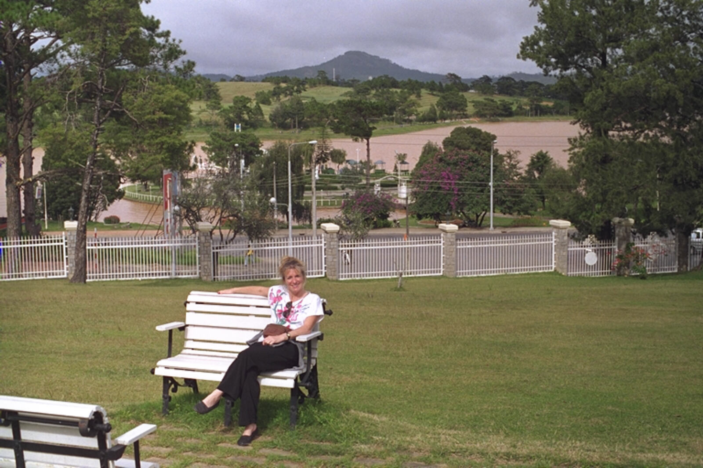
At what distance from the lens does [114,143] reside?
2358cm

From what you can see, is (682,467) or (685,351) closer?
(682,467)

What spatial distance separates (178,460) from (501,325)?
9.57m

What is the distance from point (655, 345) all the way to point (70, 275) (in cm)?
1860

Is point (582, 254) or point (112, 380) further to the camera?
point (582, 254)

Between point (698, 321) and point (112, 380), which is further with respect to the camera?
point (698, 321)

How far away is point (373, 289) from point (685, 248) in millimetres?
16747

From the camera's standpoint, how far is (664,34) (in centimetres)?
2944

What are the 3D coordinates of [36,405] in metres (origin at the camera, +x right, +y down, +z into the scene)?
(-1.49, 0.81, 3.61)

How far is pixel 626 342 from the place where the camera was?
12438 millimetres

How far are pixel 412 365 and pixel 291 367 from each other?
3904mm

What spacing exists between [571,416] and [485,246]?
2214 cm

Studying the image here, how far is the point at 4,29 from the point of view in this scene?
27.6 meters

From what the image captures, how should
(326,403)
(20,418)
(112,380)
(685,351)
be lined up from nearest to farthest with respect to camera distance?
1. (20,418)
2. (326,403)
3. (112,380)
4. (685,351)

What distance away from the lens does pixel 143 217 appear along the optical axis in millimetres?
66938

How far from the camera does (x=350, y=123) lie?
70000 millimetres

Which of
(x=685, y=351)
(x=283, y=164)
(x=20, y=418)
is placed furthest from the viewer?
(x=283, y=164)

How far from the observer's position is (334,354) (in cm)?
1034

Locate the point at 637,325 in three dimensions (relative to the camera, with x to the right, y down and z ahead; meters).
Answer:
(5.49, 1.76, 14.72)

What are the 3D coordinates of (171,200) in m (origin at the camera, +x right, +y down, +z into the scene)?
(-6.92, -1.29, 29.47)

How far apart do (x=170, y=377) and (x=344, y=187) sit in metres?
70.6

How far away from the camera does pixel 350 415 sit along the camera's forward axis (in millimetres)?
6203

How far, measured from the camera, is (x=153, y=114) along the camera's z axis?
75.3 ft
